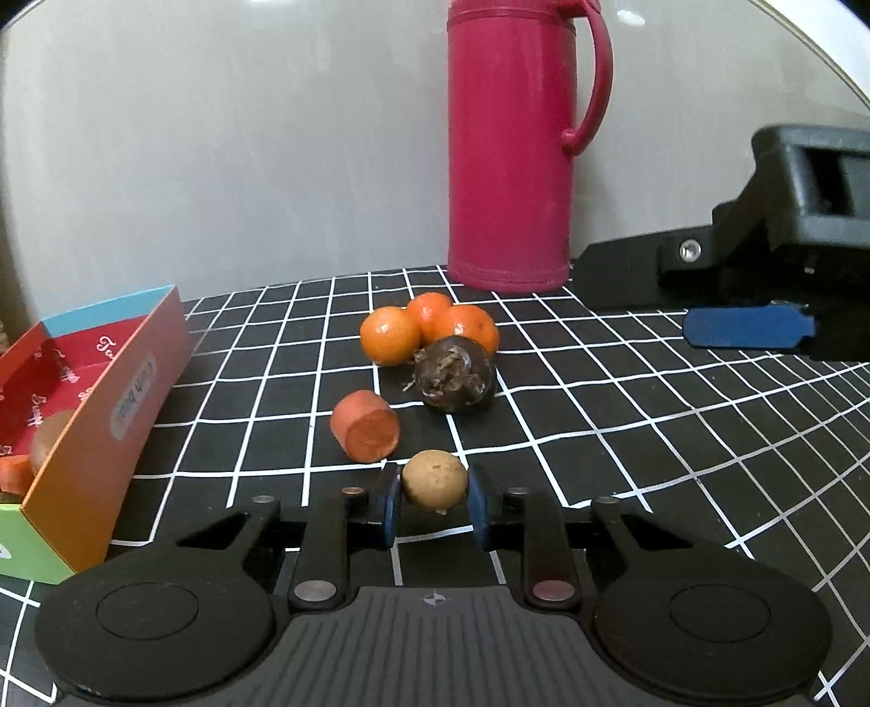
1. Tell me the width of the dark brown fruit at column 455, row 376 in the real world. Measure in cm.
4.3 centimetres
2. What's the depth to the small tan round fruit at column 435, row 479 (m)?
0.134 metres
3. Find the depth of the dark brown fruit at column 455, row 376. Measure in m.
0.219 metres
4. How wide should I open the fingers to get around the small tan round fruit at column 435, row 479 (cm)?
2.2 centimetres
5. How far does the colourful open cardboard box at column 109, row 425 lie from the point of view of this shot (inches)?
6.4 inches
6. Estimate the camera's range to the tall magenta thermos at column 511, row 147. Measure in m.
0.314 metres
